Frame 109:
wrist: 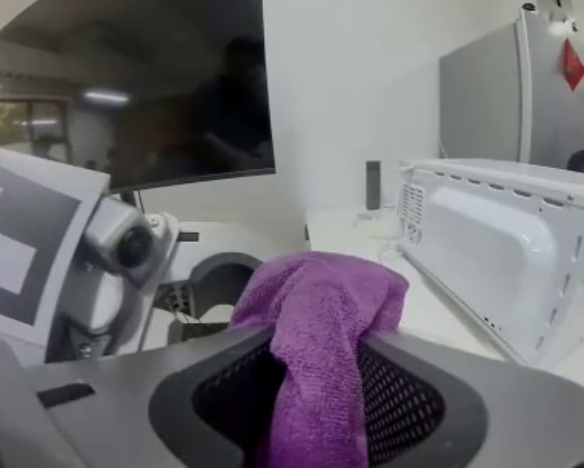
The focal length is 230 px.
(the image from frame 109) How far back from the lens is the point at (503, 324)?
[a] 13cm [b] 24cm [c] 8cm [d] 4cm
b

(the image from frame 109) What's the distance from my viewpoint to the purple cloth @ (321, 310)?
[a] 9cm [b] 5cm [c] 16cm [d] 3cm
a

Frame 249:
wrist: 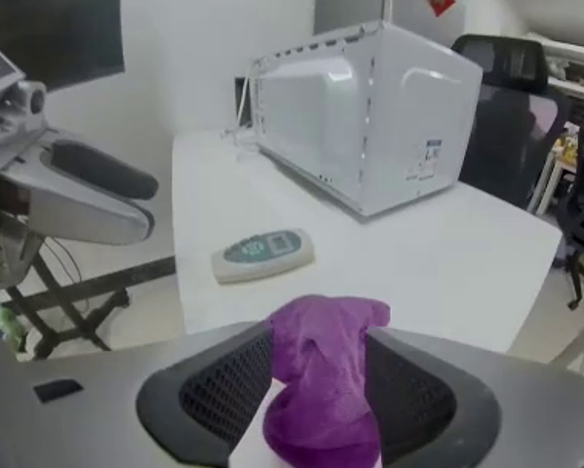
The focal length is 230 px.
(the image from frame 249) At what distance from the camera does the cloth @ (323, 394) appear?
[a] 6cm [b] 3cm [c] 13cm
c

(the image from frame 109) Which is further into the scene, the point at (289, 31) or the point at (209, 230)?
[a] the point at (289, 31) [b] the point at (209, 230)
a

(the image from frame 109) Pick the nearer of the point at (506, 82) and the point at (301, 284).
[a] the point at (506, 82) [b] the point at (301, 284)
b

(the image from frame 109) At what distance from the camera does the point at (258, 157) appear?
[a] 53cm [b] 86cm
a

